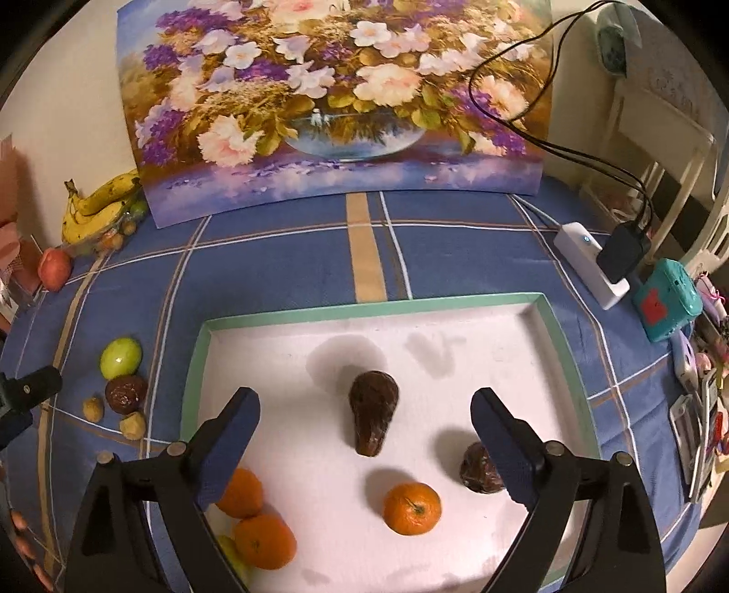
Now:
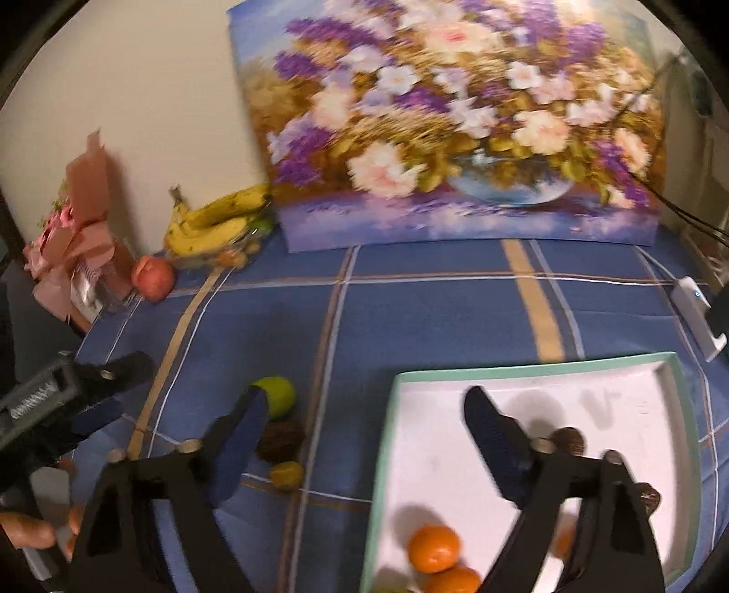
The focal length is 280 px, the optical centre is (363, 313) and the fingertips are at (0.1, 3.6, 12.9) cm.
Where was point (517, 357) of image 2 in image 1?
[332, 302]
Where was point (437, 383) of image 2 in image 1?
[247, 329]
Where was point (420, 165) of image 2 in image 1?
[259, 132]
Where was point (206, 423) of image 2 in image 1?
[90, 391]
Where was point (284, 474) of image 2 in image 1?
[127, 424]
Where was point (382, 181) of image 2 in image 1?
[227, 151]
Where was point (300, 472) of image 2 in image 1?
[139, 422]
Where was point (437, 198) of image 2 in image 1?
[276, 160]
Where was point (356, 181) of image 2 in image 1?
[205, 155]
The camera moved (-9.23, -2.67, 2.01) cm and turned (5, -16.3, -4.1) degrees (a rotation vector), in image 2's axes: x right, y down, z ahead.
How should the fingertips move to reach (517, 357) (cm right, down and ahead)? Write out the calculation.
Match in image 1: (332, 302)
Lens distortion: too large to triangulate
Depth: about 21.3 cm
Right of the camera: about 13.3 cm
Down from the camera: about 3.8 cm
Offset = (right, down, depth) - fingertips = (13.3, 3.8, 21.3) - (0.1, 3.6, 12.9) = (13.2, 0.2, 8.4) cm
Would closing now pinch that exact spot? no
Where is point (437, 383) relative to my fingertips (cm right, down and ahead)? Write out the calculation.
Match in image 1: (247, 329)
Lens distortion: too large to triangulate
Depth: about 20.7 cm
Right of the camera: about 5.8 cm
Down from the camera: about 5.4 cm
Offset = (right, down, depth) - fingertips = (5.8, 5.4, 20.7) - (0.1, 3.6, 12.9) = (5.7, 1.8, 7.8) cm
Would closing now pinch that exact spot? no
